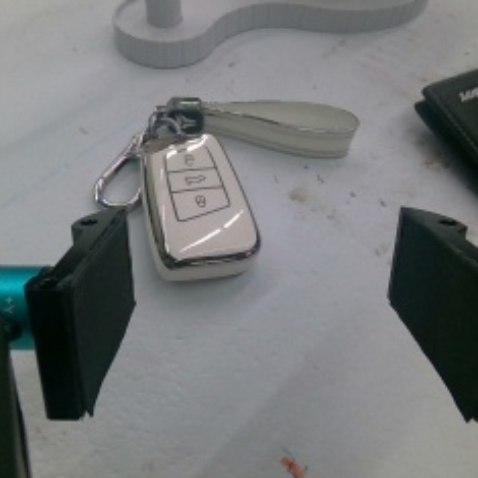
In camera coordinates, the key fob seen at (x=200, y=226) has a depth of sixteen centimetres.
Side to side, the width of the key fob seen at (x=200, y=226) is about four centimetres.
